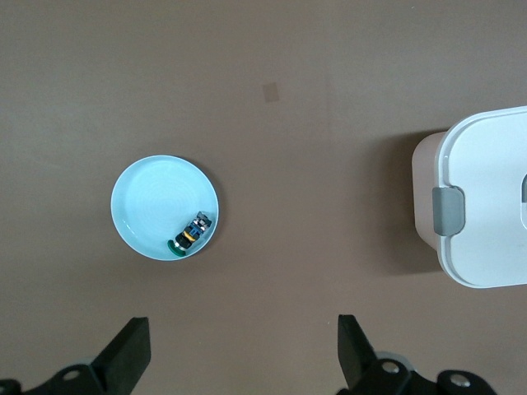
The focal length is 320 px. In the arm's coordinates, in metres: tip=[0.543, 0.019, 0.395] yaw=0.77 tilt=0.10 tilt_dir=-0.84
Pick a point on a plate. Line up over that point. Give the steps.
Plate: at (160, 193)
Where the gripper would land: (260, 193)
Gap right in the image ≈ -0.176 m
Gap up in the image ≈ 0.004 m
Image right, in the arm's axes = (cos(yaw), sin(yaw)) = (cos(0.77), sin(0.77)) = (0.718, 0.696)
Image up, in the arm's axes = (-sin(yaw), cos(yaw)) = (-0.696, 0.718)
Move = gap right × image right + gap up × image up = -0.176 × (0.718, 0.696) + 0.004 × (-0.696, 0.718) = (-0.129, -0.120) m
Target = tip + move = (0.543, 0.019) + (-0.129, -0.120) = (0.414, -0.101) m
Distance to move = √((-0.129)² + (-0.120)²) = 0.176 m
Lined up before moving (within 0.02 m)? 0.176 ≥ 0.02, so no
